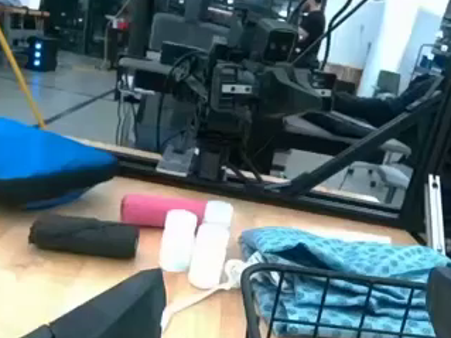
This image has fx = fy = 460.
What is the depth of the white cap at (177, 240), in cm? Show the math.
Real span ≈ 6.4 cm
Edges: (173, 270), (182, 210)
Span in the image = sqrt((182 - 173)^2 + (270 - 210)^2) = 61 px
Depth = focal length * real span / span in the image = 460 * 6.4 / 61 = 48.3 cm
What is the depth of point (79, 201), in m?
0.603
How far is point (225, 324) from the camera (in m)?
0.414
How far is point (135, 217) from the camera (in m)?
0.565
